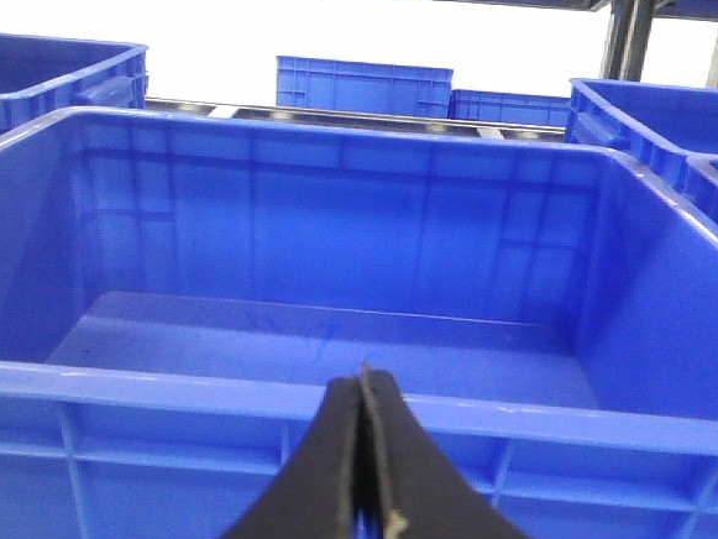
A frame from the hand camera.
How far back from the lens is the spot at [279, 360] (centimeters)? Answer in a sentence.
In this image, the depth of the spot at [279, 360] is roughly 45.2 centimeters.

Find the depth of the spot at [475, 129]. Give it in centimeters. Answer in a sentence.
Looking through the camera, the spot at [475, 129] is about 105.9 centimeters away.

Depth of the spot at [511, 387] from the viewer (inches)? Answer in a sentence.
The depth of the spot at [511, 387] is 17.5 inches.

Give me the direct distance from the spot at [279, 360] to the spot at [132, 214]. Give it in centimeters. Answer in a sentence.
The 3D distance between the spot at [279, 360] and the spot at [132, 214] comes to 17.0 centimeters.

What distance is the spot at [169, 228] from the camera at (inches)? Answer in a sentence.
The range from the camera to the spot at [169, 228] is 19.3 inches.

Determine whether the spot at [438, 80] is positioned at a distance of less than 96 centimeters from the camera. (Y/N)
N

